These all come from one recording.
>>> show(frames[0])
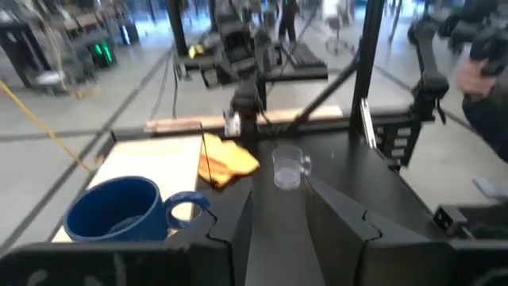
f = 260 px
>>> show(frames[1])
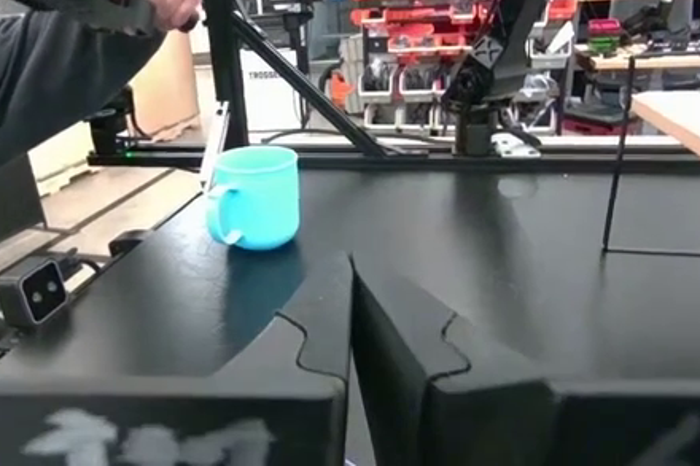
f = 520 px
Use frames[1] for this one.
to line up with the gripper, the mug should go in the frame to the right.
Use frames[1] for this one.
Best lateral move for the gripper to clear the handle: right.
